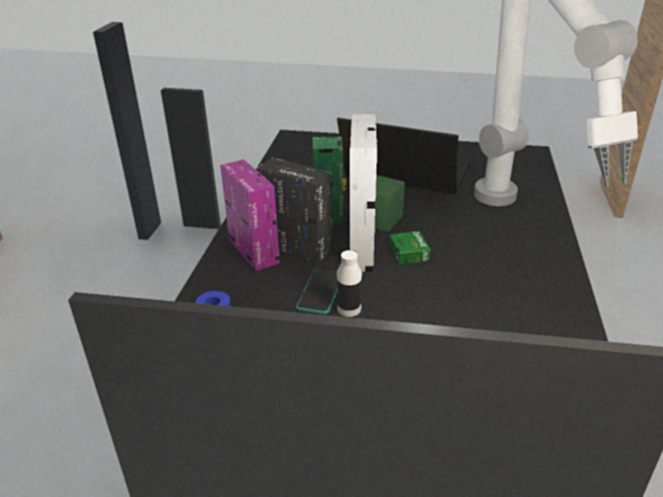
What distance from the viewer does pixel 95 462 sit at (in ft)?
6.94

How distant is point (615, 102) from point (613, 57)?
9.1 cm

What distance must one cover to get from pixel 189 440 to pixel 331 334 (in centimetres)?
36.9

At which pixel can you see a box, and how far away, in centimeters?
(409,248), 140.7 centimeters

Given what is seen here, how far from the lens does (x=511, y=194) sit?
161.1 centimetres

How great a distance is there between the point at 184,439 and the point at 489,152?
1.00m

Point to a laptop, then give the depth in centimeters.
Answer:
[412, 156], 162.7 centimeters

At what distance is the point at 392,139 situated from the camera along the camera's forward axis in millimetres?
1608

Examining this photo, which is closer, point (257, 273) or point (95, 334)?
point (95, 334)

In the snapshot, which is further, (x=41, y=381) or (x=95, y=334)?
(x=41, y=381)

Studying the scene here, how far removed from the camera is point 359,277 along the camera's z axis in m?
1.21

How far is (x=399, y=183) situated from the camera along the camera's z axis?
5.001ft

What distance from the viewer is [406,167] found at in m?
1.67

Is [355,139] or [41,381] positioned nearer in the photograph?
[355,139]

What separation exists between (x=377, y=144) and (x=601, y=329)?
744mm

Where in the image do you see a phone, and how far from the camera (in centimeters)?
(319,292), 131.1 centimeters

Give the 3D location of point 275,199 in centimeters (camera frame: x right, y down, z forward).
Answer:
(-12.4, -10.9, 138.8)

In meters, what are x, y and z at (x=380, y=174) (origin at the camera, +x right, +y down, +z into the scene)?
(0.137, -0.209, 1.723)

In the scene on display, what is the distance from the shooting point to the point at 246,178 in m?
1.33

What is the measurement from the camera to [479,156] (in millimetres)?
1886
